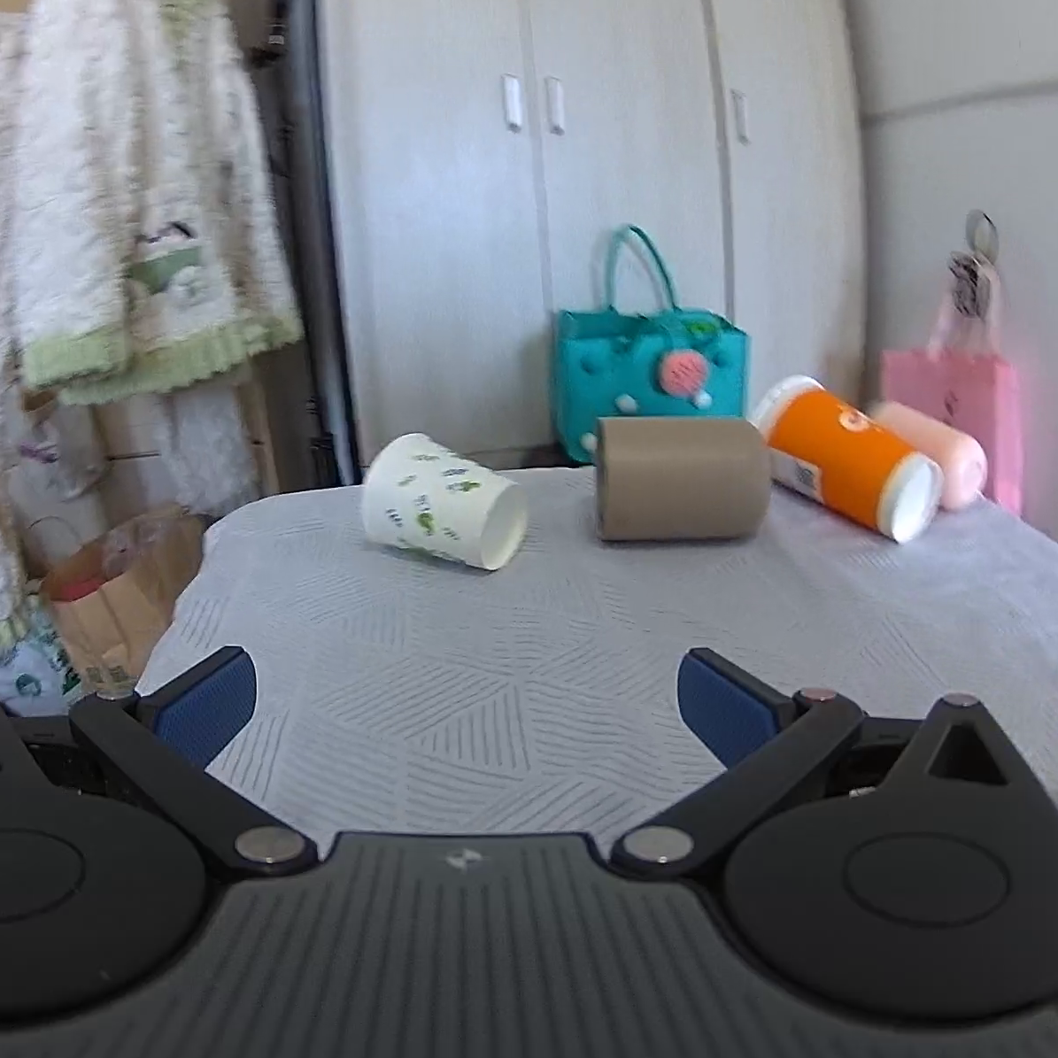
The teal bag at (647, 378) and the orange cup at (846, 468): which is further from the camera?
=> I'd go with the teal bag.
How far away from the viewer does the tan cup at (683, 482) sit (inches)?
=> About 14.4in.
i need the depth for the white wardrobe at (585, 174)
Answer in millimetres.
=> Looks like 990mm.
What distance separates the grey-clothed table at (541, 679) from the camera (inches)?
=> 11.1in, roughly.
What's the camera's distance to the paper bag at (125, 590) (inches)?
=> About 35.4in.
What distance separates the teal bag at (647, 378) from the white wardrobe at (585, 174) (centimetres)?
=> 37.6cm
